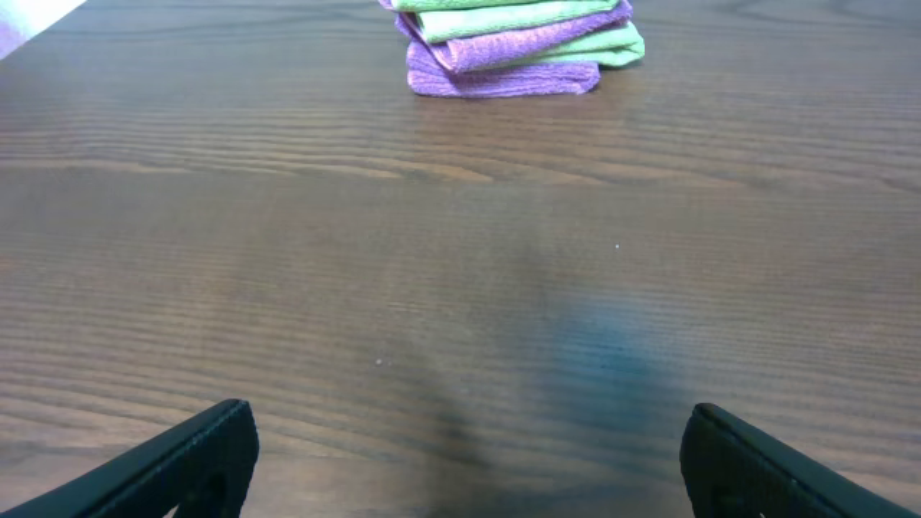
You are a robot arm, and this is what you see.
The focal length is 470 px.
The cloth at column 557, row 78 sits 32.4 cm from the gripper's fingertips.
